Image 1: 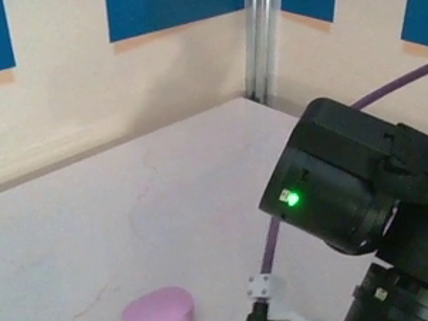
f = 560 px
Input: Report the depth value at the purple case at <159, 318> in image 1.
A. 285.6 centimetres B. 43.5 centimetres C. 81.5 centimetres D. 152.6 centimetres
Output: B. 43.5 centimetres
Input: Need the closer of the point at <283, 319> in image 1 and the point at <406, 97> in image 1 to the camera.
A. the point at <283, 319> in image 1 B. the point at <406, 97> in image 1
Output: A. the point at <283, 319> in image 1
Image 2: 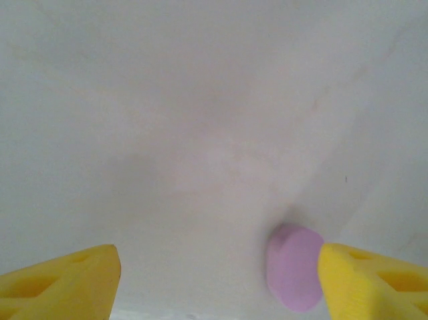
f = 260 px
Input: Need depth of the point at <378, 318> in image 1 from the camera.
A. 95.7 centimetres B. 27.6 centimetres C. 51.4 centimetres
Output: B. 27.6 centimetres
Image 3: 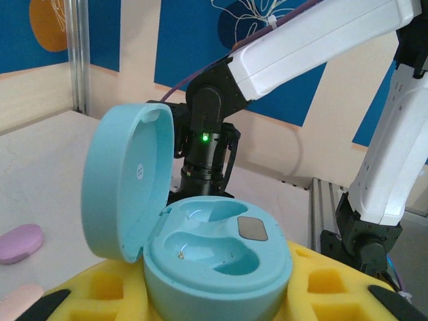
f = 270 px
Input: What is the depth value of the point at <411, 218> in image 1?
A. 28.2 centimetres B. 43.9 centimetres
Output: A. 28.2 centimetres
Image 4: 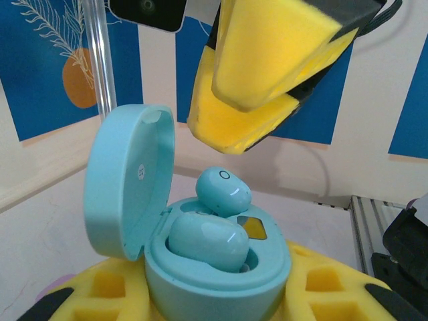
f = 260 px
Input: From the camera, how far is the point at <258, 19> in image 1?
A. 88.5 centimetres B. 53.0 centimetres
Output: A. 88.5 centimetres
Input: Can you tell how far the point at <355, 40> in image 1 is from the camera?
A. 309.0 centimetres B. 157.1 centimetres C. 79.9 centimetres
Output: C. 79.9 centimetres
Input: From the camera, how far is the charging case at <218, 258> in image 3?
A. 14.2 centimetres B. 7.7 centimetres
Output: B. 7.7 centimetres
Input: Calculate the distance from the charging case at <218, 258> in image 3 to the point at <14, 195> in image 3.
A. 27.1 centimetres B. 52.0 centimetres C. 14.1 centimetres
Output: B. 52.0 centimetres
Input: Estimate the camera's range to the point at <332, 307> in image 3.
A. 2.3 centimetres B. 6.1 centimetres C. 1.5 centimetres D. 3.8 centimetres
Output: B. 6.1 centimetres
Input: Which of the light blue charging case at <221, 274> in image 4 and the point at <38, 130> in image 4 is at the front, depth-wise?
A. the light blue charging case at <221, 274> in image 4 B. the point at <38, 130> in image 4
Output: A. the light blue charging case at <221, 274> in image 4
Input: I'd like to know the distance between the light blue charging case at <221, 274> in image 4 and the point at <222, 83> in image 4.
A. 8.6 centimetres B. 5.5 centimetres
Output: B. 5.5 centimetres
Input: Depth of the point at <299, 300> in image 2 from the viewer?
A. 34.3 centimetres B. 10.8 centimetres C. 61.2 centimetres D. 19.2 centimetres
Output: D. 19.2 centimetres
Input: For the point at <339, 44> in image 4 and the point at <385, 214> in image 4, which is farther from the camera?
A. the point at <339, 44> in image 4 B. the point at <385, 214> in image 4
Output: B. the point at <385, 214> in image 4
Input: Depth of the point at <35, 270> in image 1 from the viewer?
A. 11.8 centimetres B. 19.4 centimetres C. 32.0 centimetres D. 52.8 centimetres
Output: D. 52.8 centimetres
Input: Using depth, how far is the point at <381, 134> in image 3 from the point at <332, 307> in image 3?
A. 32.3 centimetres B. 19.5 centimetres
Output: A. 32.3 centimetres
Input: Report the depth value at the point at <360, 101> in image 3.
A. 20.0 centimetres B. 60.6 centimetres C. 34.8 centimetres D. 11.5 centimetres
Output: B. 60.6 centimetres
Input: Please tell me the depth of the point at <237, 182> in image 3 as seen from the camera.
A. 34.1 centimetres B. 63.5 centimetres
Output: B. 63.5 centimetres
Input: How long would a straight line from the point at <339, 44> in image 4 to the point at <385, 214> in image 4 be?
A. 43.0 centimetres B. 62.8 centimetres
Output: B. 62.8 centimetres
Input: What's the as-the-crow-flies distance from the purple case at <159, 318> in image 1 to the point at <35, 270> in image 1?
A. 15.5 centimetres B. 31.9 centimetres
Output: A. 15.5 centimetres
